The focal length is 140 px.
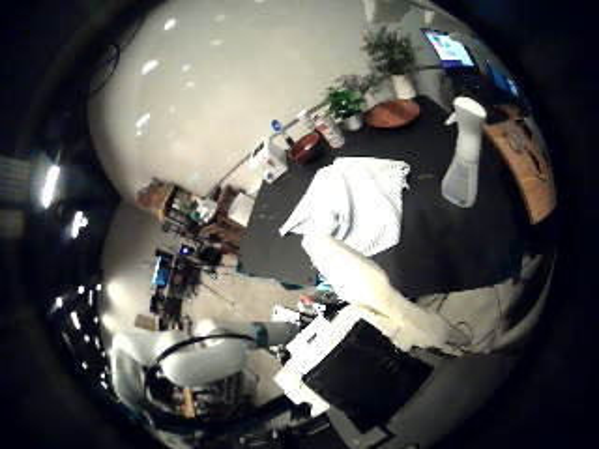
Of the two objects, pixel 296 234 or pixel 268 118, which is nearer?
pixel 296 234

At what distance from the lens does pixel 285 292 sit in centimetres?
138.5

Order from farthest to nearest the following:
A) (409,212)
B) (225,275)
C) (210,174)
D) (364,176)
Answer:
(225,275) → (210,174) → (364,176) → (409,212)

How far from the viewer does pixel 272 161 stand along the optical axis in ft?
2.533

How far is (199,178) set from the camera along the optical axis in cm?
155.3

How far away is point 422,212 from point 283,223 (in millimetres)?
520

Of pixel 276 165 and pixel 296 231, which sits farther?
pixel 276 165

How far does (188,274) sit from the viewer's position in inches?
137.63

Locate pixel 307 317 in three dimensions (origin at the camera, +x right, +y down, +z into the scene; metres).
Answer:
(0.038, 0.351, 0.457)

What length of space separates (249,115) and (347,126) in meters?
0.677

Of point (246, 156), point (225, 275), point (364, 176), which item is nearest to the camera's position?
point (364, 176)

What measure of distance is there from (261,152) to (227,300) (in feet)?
7.524

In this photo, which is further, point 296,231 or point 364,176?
point 296,231

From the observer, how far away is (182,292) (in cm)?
327.3

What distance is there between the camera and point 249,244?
0.750 meters

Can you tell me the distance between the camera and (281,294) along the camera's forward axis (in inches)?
55.31

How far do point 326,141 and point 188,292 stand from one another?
5.125 meters

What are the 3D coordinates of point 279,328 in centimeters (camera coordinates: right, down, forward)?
(-5.9, 35.6, 39.9)

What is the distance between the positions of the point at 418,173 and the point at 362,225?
248 mm

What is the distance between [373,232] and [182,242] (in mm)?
5803

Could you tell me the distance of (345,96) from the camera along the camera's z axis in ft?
1.468

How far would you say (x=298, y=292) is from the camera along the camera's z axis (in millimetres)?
1288

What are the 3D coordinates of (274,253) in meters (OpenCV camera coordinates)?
(-0.099, 0.136, 0.589)
